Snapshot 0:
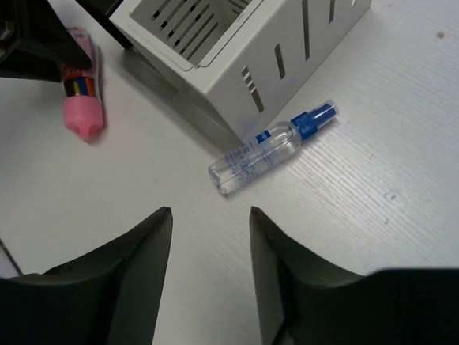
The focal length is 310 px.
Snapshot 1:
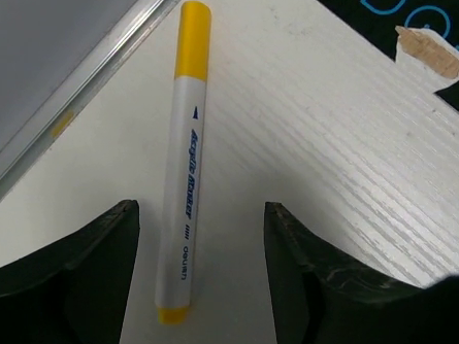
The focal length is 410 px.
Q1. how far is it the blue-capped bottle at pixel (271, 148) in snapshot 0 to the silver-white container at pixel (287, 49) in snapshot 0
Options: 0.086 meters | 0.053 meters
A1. 0.086 meters

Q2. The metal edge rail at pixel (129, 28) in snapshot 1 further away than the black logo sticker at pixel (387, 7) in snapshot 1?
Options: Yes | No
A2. Yes

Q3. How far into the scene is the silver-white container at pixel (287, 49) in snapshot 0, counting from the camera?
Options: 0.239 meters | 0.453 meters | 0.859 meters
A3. 0.239 meters

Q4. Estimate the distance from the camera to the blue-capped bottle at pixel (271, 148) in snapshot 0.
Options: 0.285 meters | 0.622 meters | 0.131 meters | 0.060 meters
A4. 0.285 meters

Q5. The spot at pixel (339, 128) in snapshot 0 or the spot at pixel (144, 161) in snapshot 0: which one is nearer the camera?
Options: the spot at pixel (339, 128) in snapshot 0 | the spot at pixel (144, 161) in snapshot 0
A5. the spot at pixel (339, 128) in snapshot 0

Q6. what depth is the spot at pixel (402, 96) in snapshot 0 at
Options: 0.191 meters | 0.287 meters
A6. 0.287 meters

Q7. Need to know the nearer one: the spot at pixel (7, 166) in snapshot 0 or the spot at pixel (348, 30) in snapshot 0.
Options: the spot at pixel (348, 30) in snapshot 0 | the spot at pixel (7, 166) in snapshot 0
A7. the spot at pixel (348, 30) in snapshot 0

